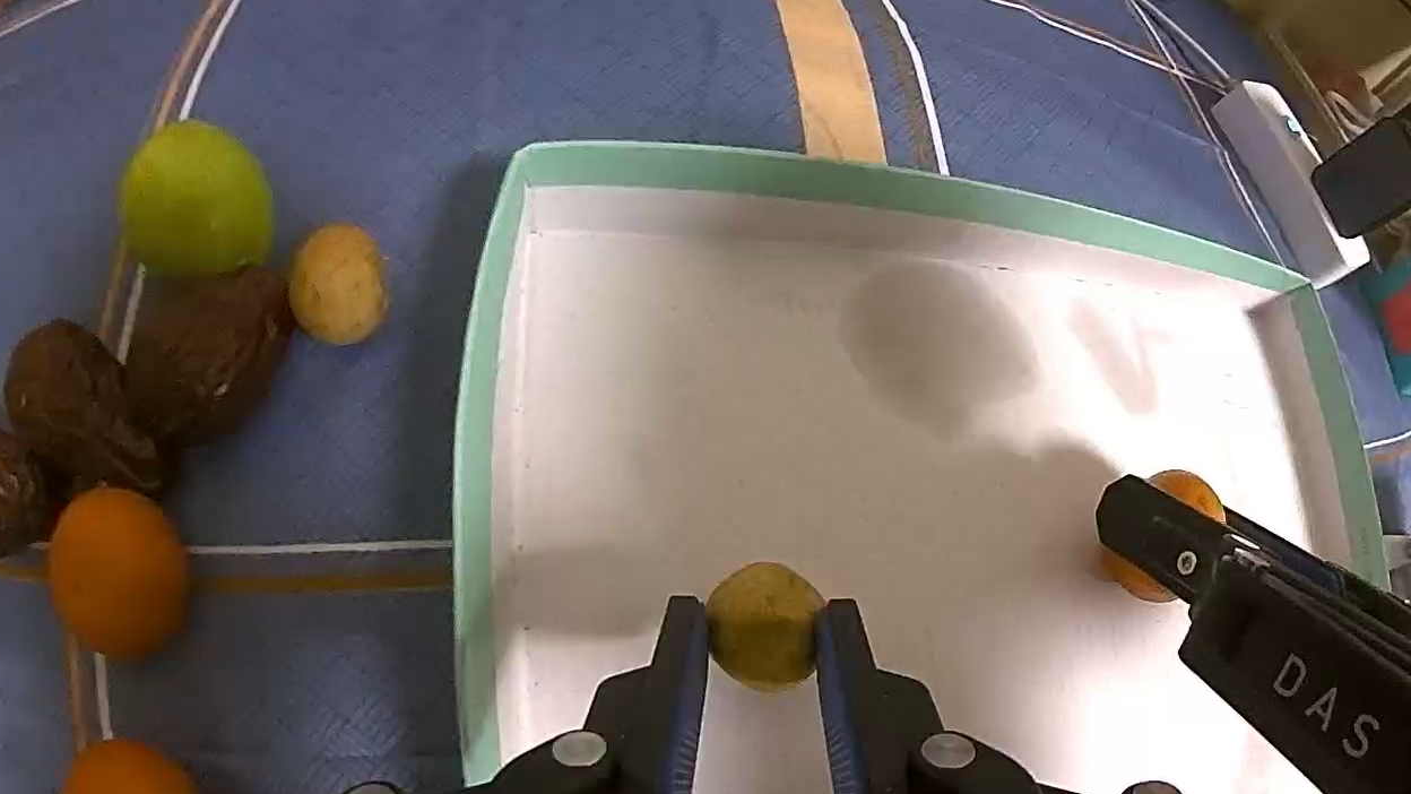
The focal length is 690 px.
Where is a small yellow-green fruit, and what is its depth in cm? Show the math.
Pixel: (765, 626)
Opposite edges: (751, 688), (772, 563)
Apparent size = √((772 − 751)² + (688 − 563)²) = 127 px
True size ≈ 2.2 cm
Depth = focal length × true size ÷ apparent size = 690 × 2.2 ÷ 127 = 12.0 cm
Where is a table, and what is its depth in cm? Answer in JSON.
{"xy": [517, 24], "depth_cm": 17.5}
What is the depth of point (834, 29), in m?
0.203
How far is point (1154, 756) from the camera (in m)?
0.156
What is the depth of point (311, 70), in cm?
15.4
